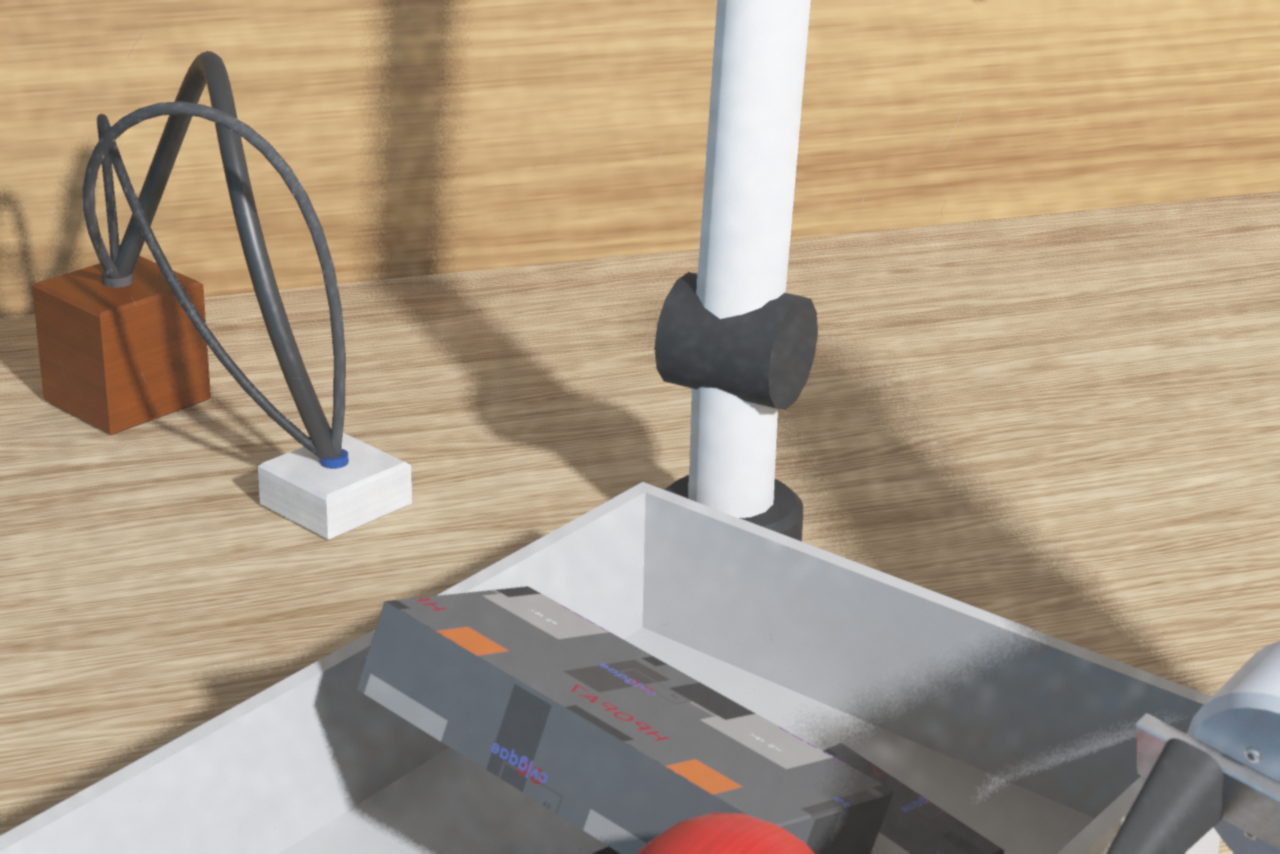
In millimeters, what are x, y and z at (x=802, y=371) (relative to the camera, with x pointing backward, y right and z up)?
(-1113, 78, 27)

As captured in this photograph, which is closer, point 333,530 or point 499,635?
point 499,635

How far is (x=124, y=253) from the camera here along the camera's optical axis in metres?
1.28

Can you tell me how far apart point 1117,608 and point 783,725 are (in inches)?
8.04

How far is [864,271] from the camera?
59.94 inches

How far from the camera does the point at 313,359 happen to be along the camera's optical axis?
137.7 cm

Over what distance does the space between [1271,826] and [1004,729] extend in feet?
1.06

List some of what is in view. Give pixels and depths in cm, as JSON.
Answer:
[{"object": "box", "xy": [604, 724], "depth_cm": 82.2}]

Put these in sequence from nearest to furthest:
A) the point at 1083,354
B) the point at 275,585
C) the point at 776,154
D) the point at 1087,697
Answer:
1. the point at 1087,697
2. the point at 776,154
3. the point at 275,585
4. the point at 1083,354

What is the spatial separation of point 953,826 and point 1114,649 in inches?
8.95

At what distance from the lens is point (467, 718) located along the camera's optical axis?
2.792 ft

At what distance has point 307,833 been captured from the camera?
0.94 meters

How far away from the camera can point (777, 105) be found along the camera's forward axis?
104.9cm

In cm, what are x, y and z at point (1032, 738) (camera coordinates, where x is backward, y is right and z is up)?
(-96.7, 16.5, -13.1)

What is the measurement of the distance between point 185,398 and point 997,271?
548 mm

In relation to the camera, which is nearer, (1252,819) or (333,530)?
(1252,819)

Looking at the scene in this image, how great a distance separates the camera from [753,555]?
1.03 metres

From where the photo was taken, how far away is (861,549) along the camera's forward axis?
3.855ft
